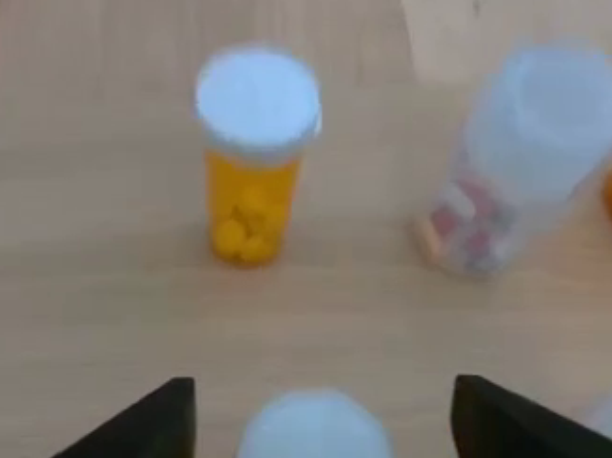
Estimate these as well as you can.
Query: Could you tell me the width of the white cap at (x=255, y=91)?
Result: 2.6 cm
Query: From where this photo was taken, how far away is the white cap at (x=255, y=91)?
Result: 12.8 cm
